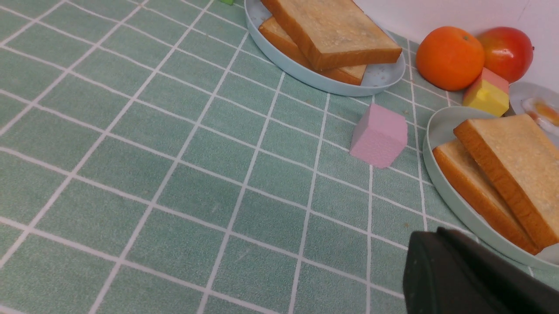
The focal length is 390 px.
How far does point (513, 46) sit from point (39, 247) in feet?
1.677

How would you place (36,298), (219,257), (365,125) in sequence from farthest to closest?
(365,125) > (219,257) > (36,298)

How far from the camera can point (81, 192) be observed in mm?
236

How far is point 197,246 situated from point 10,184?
0.362ft

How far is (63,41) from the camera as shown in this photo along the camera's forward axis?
32.0 cm

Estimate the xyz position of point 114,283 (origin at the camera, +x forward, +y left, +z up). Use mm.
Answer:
(207, 88, -64)

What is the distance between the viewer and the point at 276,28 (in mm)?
389

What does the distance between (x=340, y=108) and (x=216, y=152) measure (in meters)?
0.147

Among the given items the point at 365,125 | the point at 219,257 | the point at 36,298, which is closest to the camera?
the point at 36,298

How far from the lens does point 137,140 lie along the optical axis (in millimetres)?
279

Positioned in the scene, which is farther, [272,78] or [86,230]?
[272,78]

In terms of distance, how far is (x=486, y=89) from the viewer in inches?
16.96

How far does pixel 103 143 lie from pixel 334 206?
0.172 metres

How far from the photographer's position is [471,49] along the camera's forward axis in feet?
1.457

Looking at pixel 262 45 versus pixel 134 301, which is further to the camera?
pixel 262 45

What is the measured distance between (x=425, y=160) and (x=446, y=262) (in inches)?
10.94

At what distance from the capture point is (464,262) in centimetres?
9.8

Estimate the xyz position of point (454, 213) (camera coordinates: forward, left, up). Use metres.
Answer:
(0.337, -0.146, -0.044)

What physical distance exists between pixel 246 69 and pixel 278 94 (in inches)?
1.63

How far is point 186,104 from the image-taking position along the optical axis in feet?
1.060

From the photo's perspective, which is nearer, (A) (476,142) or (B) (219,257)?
(B) (219,257)

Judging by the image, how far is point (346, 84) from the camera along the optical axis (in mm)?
372

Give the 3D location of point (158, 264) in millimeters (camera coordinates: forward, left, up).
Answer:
(223, 70, -58)
